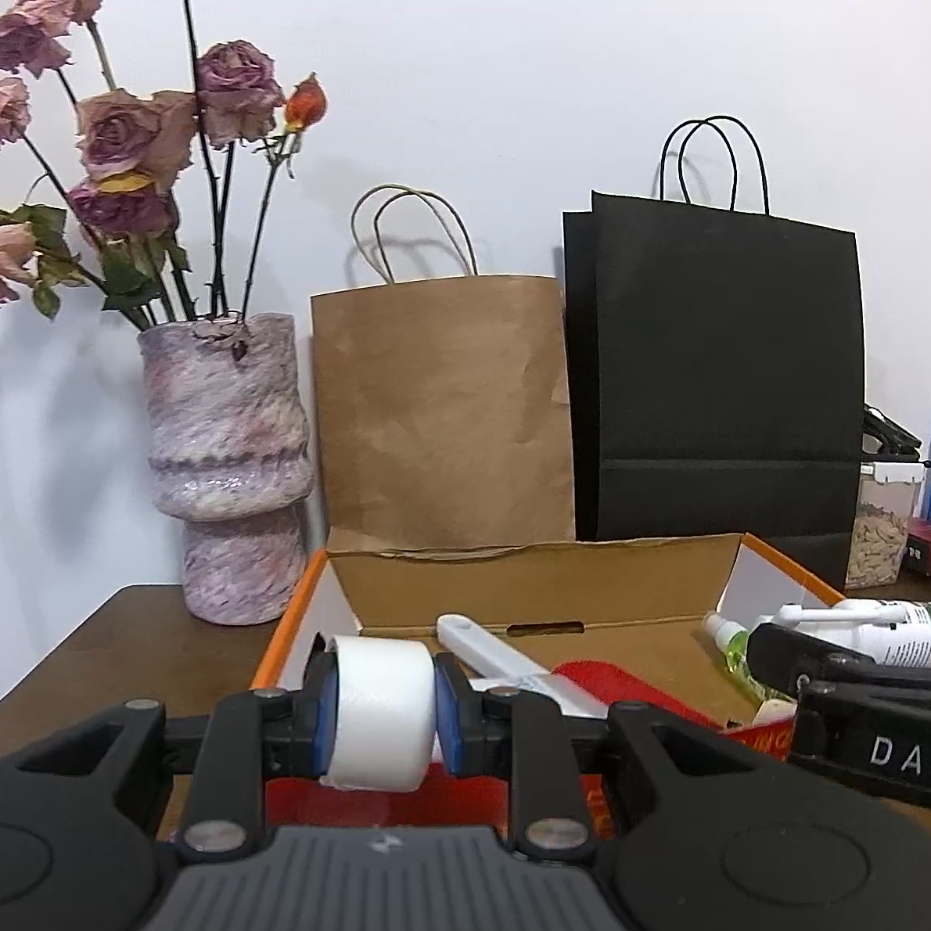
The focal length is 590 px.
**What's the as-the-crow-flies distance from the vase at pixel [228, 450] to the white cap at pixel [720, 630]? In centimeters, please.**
37.3 centimetres.

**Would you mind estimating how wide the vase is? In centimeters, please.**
12.6 centimetres.

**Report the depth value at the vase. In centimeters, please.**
40.9 centimetres.

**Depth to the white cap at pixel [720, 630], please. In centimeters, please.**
35.5 centimetres.

